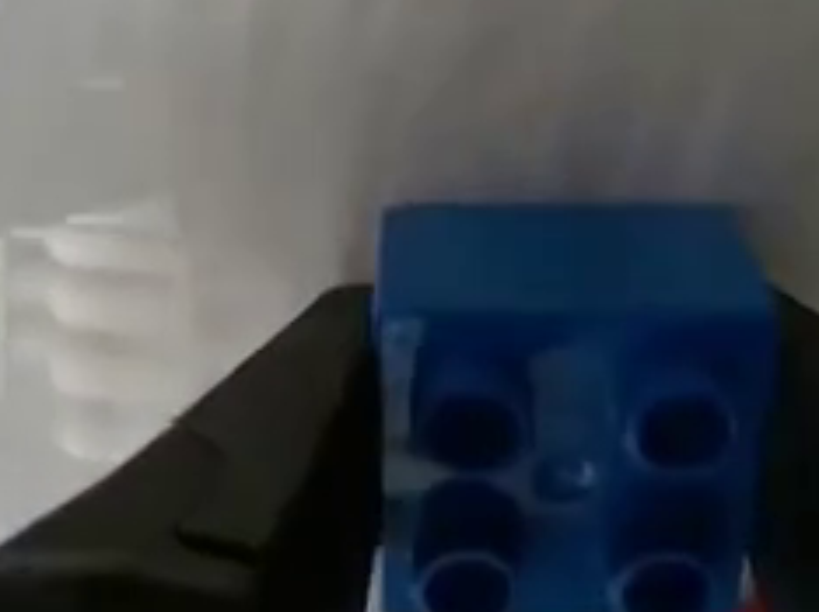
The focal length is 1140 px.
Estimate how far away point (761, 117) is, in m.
0.104
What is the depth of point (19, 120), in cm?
10.5
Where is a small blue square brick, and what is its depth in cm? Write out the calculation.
Pixel: (579, 316)
Edges: (386, 416), (764, 416)
Size in the image = 764 - 386 = 378 px
Real size: about 2.9 cm
Distance = focal length * real size / size in the image = 1140 * 2.9 / 378 = 8.7 cm
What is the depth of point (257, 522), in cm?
6.4
